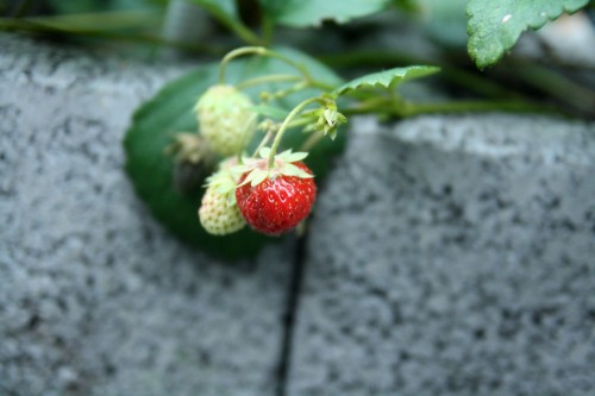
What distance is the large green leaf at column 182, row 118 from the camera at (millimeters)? About 190 millimeters from the camera.
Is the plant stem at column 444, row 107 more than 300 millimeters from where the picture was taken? No.
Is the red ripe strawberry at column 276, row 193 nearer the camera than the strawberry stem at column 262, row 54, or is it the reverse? Closer: the red ripe strawberry
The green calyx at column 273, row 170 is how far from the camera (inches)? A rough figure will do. It's 6 inches away.
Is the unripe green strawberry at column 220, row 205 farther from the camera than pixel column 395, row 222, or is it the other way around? That would be pixel column 395, row 222.
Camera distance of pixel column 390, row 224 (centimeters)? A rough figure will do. It's about 19 centimeters away.
